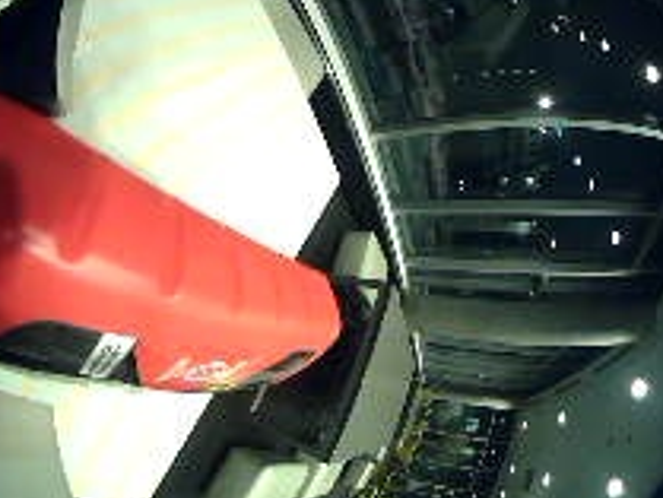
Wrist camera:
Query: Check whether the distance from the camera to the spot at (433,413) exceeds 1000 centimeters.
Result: No.
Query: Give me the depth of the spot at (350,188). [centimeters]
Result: 233.6 centimeters.
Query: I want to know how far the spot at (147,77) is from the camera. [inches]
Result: 9.0 inches.
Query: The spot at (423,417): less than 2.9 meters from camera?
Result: No.
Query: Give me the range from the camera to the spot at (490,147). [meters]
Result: 3.348 meters.
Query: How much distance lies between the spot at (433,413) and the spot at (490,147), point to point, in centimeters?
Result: 639.8 centimeters.
